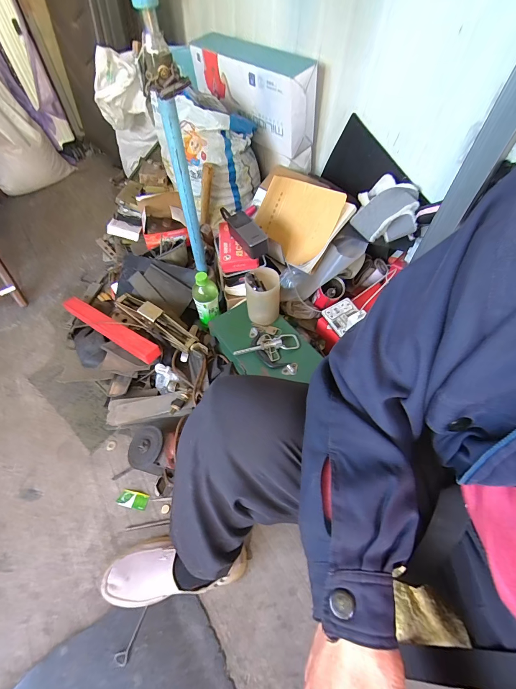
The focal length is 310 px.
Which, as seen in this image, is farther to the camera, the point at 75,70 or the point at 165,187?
the point at 75,70

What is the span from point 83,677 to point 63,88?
5.226 ft

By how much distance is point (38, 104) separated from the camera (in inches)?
42.24

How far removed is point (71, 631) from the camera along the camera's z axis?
1.769 feet

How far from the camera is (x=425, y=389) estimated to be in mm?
249

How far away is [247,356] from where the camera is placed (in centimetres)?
69.3

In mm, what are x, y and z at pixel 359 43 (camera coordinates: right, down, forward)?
(175, -517, 532)

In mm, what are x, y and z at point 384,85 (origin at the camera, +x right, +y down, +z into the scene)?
(238, -484, 580)

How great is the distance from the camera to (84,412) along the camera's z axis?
0.77 metres

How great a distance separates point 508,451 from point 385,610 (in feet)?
0.53

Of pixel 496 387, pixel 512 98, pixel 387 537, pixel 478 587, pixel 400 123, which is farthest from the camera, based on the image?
pixel 400 123

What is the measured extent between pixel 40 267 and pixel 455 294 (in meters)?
1.18

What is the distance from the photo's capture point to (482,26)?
45.9 cm

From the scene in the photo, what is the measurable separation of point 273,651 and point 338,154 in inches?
41.42

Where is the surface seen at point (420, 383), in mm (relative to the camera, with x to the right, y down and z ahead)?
(131, 32, 250)

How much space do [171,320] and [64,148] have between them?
1014 mm

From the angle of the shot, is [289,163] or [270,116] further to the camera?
[289,163]

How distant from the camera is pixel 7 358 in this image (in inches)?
32.76

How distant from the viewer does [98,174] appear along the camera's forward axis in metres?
1.24

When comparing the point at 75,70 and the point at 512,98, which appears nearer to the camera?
the point at 512,98

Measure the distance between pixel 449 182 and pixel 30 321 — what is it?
1132mm

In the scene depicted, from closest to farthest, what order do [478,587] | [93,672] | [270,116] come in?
[478,587], [93,672], [270,116]

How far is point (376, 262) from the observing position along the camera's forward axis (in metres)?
0.83
